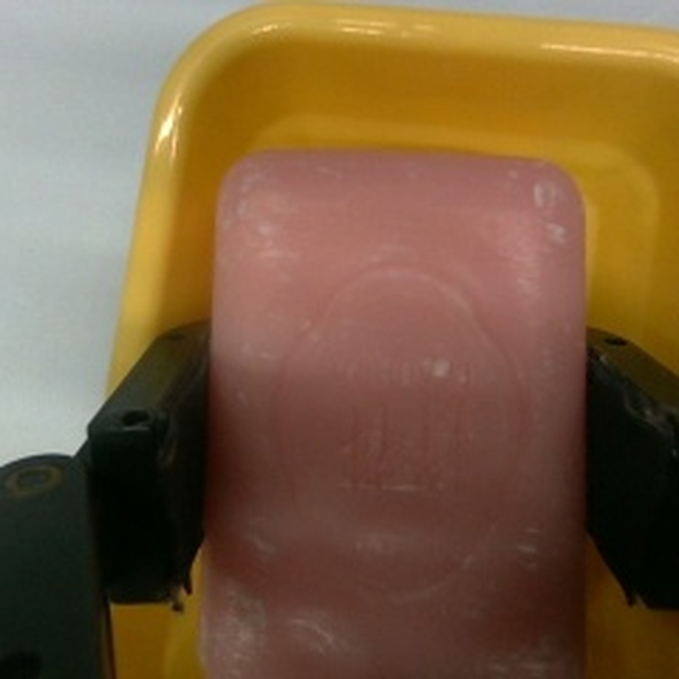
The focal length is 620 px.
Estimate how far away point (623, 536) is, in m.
0.073
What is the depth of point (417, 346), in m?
0.070
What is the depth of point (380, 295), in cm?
7.0
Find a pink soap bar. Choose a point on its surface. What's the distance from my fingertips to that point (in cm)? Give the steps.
Where the fingertips would meet: at (372, 386), depth ≈ 11.2 cm
Pink soap bar: at (394, 513), depth ≈ 7.1 cm
Ahead = object depth − fingertip depth = 7.1 − 11.2 = -4.1 cm
Right of the fingertips ≈ -0.1 cm
Down from the fingertips ≈ 1.2 cm
Straight-line distance = √(ahead² + right² + down²) = √((-4.1)² + (-0.1)² + 1.2²) = 4.3 cm
